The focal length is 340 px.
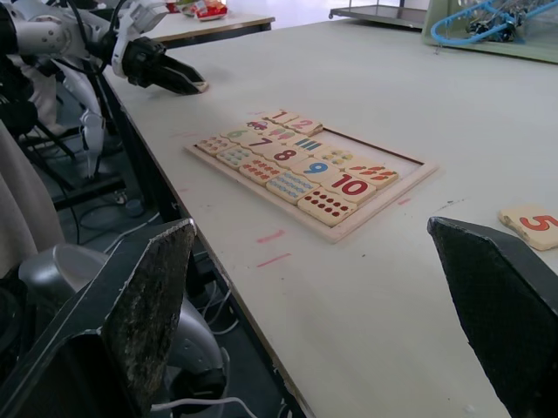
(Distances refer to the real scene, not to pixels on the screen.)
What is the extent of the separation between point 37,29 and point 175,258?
506mm

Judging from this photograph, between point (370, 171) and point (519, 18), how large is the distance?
18.40 inches

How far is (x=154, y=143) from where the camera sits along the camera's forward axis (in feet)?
1.20

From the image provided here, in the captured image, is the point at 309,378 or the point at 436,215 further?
the point at 436,215

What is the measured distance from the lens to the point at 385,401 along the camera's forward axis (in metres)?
0.14

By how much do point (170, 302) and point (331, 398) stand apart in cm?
9.4

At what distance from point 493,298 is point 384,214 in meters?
0.16

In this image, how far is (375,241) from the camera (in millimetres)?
214

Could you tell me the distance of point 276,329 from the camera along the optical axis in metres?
0.17

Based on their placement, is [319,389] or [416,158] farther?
[416,158]

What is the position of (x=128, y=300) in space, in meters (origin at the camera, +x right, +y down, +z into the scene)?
(-0.028, 0.017, 0.063)

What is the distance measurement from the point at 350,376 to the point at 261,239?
4.09 inches

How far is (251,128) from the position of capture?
36.0 cm

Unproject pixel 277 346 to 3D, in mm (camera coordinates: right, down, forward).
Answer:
(0, 67, 162)

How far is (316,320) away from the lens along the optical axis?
0.17 metres

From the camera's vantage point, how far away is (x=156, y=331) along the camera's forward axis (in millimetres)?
74

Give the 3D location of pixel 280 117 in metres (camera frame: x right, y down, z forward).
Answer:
(0.003, -0.098, 0.375)

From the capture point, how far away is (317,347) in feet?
0.52

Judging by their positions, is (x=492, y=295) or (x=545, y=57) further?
(x=545, y=57)

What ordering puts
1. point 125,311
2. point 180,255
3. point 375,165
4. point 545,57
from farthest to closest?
point 545,57 → point 375,165 → point 180,255 → point 125,311

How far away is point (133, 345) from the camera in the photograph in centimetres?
6.4

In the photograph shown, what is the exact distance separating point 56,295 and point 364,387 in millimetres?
336

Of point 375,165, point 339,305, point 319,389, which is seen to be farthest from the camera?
point 375,165
